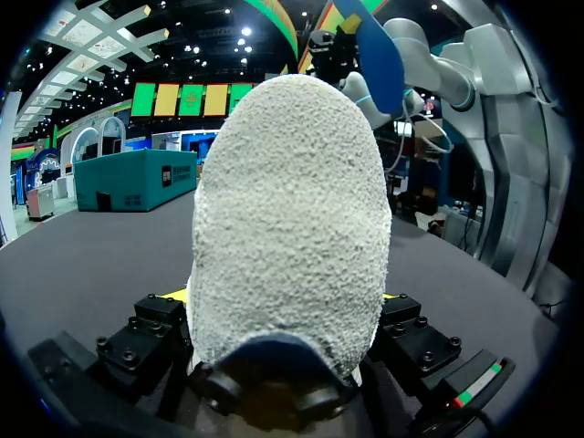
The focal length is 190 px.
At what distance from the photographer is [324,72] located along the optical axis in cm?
29.7

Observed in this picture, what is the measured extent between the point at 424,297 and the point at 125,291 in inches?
11.01

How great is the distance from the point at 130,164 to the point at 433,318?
1.803 ft

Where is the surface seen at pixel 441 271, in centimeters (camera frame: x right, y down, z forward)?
(20.2, 7.0, 18.1)

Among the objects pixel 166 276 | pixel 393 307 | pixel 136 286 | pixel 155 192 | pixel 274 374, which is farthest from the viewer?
pixel 155 192

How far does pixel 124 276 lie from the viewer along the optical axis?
139mm

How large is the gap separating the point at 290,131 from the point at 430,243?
1.157 ft

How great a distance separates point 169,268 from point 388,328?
0.648 ft

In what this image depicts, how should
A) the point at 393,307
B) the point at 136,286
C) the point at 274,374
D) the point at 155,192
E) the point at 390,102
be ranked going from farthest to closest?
the point at 155,192, the point at 390,102, the point at 136,286, the point at 393,307, the point at 274,374

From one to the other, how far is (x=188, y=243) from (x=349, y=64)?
0.424m

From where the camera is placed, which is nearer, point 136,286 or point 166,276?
point 136,286

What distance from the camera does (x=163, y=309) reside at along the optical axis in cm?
6.3

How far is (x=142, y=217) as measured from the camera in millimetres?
319

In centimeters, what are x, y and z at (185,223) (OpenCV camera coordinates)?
(-17.6, 1.0, 31.3)

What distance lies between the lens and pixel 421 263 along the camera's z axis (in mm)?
206

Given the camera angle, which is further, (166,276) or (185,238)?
(185,238)

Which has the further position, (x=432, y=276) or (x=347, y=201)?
(x=432, y=276)

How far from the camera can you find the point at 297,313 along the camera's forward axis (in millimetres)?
47

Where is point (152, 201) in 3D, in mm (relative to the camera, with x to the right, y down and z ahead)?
(-305, -37, 373)

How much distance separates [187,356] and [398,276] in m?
0.206

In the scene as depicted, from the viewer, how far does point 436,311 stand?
116mm

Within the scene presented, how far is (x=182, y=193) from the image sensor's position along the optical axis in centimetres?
56.1

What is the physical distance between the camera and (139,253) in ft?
0.620
